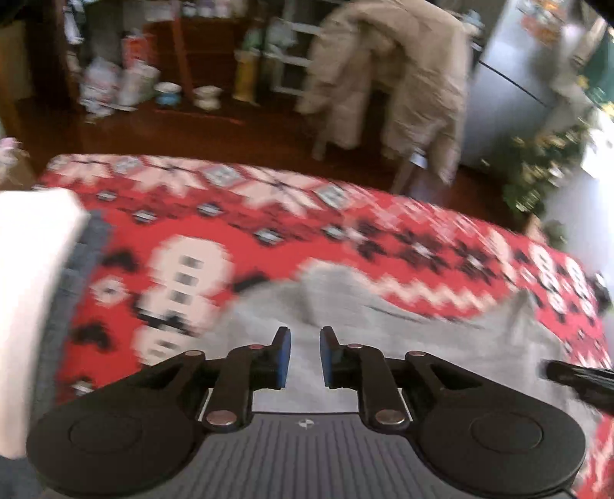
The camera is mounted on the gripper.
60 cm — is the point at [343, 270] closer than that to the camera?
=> yes
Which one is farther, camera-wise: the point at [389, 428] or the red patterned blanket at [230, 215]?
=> the red patterned blanket at [230, 215]
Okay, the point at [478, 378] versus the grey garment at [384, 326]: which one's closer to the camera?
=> the point at [478, 378]
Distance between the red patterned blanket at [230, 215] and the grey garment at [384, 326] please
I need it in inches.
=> 7.1 in
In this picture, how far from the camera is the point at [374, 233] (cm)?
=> 30.4 cm
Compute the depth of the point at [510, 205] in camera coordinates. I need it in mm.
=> 1113 mm
